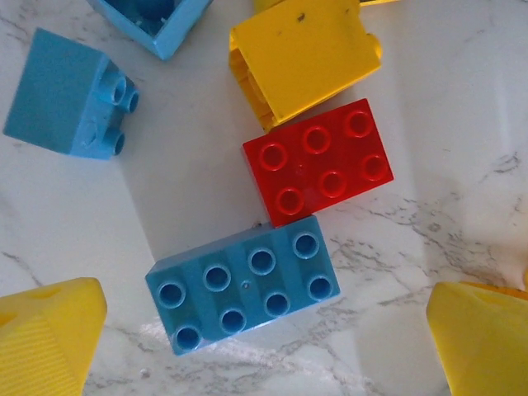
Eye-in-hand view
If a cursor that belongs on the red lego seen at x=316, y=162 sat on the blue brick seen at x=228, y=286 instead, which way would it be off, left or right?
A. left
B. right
A

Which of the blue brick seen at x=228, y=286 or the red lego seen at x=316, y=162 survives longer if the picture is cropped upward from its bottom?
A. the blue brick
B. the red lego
B

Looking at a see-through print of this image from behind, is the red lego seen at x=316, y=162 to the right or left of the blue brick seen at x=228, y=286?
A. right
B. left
B

